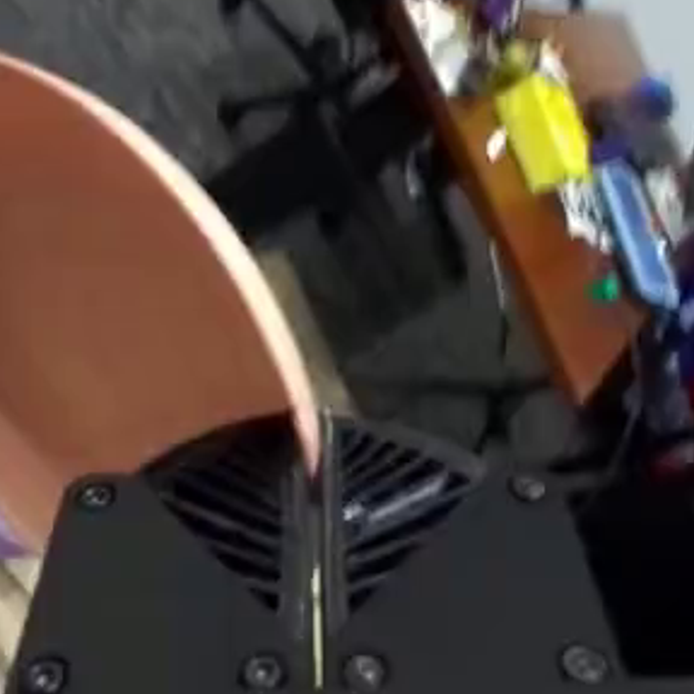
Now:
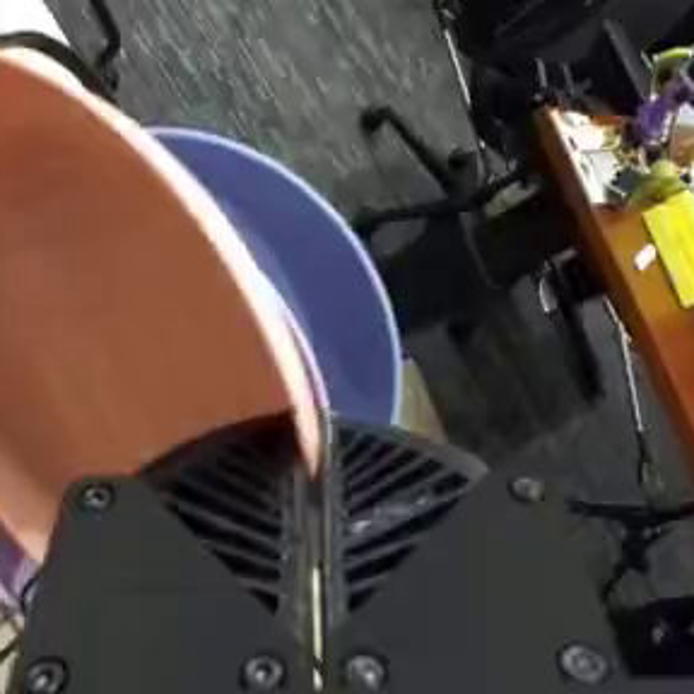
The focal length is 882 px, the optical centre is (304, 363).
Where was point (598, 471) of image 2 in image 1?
[464, 347]
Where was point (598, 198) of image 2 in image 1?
[451, 87]
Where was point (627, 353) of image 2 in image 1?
[485, 236]
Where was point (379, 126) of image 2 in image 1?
[240, 5]
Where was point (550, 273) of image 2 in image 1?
[415, 156]
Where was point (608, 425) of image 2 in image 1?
[472, 304]
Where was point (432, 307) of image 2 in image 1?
[302, 198]
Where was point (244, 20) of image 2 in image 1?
out of view
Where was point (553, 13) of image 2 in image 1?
out of view
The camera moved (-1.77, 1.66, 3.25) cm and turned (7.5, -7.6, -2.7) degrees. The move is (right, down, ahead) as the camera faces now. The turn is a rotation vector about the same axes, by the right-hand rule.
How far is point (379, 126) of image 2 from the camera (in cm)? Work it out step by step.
Match in image 1: (240, 5)
Lens distortion: small
Corrected for the turn = (240, 5) rotated by (-7.5, 7.6, 2.7) degrees = (371, 134)
Parallax in x = 371 - 379 = -8 px, too small to triangulate
Estimated depth: about 243.5 cm
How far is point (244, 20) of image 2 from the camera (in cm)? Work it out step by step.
Match in image 1: out of view, so can't triangulate
Estimated depth: about 219.4 cm
